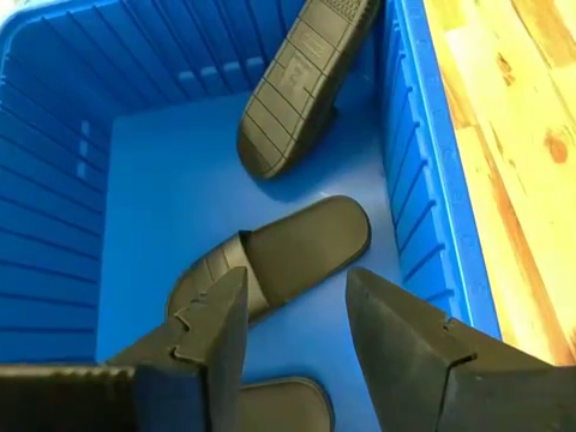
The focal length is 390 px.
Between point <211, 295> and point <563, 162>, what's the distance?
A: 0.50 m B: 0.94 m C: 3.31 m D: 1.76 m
A
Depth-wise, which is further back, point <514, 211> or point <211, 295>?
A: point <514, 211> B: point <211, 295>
A
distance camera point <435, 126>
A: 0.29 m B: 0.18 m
A
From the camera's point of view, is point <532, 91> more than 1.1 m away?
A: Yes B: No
B
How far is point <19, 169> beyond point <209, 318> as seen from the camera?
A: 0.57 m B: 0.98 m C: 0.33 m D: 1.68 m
C
